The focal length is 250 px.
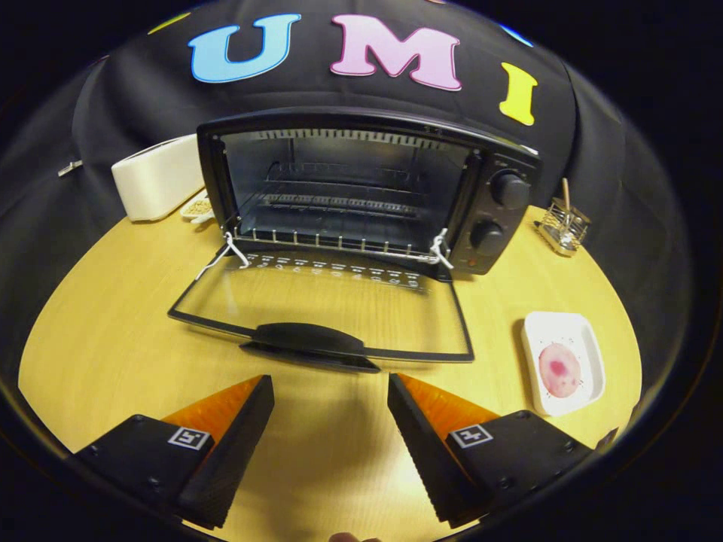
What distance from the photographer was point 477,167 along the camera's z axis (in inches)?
7.61

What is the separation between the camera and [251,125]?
16.7 centimetres

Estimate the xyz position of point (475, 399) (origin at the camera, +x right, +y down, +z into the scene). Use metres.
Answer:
(0.113, 0.137, 0.187)

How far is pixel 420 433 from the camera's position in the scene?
0.274ft

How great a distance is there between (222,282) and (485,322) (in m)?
0.322

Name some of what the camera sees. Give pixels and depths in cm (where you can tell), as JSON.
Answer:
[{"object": "small dish", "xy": [198, 207], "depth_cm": 38.0}, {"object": "wire holder", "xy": [565, 226]}, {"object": "black toaster oven", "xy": [492, 217], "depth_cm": 23.4}, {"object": "white square plate", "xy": [587, 339]}, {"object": "wire rack", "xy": [334, 203]}, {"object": "white boxy appliance", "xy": [155, 176], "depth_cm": 29.3}]

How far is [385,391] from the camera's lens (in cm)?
19.3

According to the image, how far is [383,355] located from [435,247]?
146mm

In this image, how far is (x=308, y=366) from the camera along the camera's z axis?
0.207 m

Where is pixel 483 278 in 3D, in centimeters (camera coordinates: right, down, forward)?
(17.3, 1.1, 32.0)

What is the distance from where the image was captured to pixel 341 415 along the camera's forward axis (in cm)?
17.3

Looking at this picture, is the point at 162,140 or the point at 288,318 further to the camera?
the point at 162,140

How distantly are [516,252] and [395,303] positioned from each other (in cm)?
28.0

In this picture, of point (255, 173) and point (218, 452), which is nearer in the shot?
point (218, 452)

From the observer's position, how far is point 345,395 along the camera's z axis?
7.40 inches

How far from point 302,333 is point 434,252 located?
0.173 meters

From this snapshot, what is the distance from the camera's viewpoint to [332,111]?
16.4 centimetres

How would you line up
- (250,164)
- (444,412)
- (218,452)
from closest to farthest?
1. (218,452)
2. (444,412)
3. (250,164)
